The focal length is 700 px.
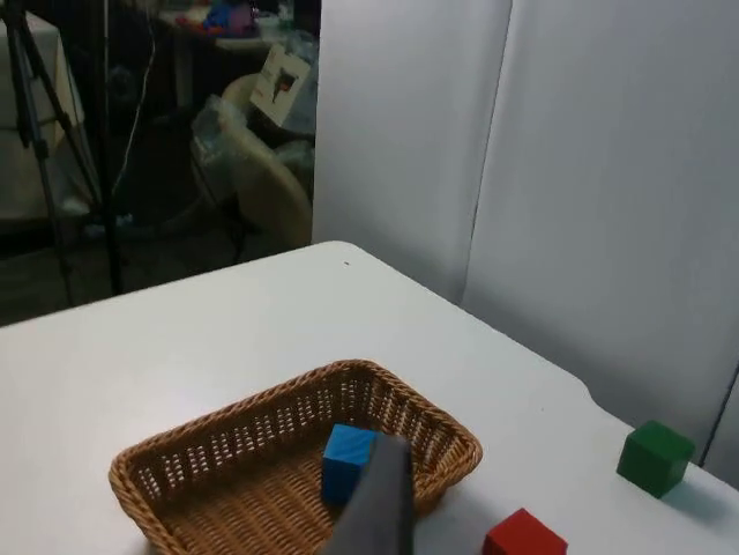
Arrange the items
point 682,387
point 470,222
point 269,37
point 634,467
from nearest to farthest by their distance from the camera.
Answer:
1. point 634,467
2. point 682,387
3. point 470,222
4. point 269,37

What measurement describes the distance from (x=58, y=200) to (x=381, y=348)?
6.947 feet

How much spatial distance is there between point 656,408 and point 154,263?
2.268m

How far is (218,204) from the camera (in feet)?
7.477

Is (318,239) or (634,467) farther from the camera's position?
(318,239)

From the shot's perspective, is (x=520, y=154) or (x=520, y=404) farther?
(x=520, y=154)

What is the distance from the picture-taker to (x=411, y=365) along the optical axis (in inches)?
34.65

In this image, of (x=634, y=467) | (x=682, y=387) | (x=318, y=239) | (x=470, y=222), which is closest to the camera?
(x=634, y=467)

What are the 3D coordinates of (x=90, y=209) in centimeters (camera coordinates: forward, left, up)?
(270.8, 106.0, 33.6)

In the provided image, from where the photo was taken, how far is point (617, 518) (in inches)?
26.78

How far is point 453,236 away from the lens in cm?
107.4

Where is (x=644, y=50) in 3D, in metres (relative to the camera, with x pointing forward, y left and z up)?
(0.765, -0.298, 0.267)

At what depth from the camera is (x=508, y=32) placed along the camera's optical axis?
90.1 cm

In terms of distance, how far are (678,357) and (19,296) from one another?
230.2 centimetres

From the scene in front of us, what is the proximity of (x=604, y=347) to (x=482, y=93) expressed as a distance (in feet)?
1.231

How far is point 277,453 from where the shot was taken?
70.9 cm

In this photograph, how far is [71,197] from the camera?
264.6 centimetres

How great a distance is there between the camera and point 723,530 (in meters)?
0.677

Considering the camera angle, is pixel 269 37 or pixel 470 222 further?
pixel 269 37

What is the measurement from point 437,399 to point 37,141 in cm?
179.3

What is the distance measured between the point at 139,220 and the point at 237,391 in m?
2.313

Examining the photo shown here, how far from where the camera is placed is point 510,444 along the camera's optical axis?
764 millimetres

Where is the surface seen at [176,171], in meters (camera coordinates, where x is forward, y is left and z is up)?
(3.076, 0.836, 0.549)
